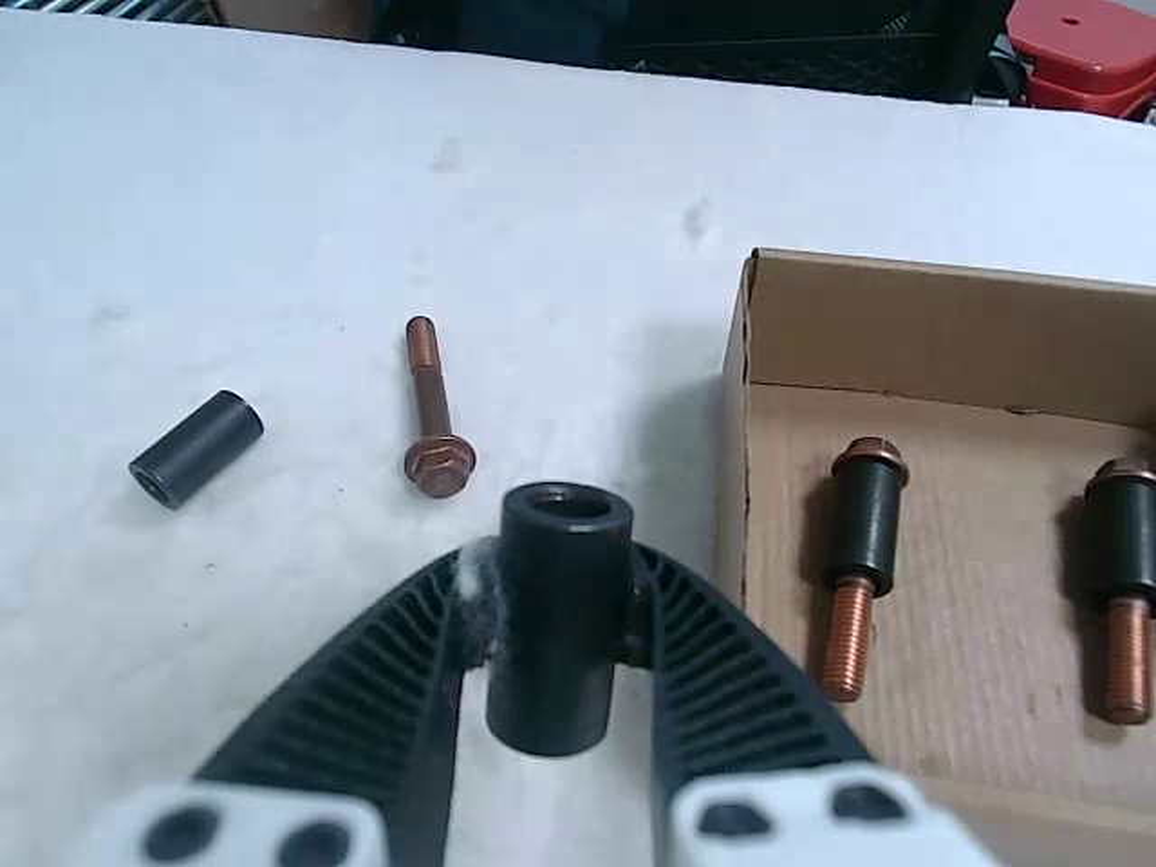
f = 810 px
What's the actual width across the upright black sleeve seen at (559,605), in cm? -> 2.0 cm.
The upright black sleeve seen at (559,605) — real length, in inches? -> 1.6 in.
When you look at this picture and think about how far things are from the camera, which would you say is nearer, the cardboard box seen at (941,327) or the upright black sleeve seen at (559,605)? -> The upright black sleeve.
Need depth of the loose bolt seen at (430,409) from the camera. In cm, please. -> 25.4 cm.
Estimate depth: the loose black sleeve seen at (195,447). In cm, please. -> 23.5 cm.
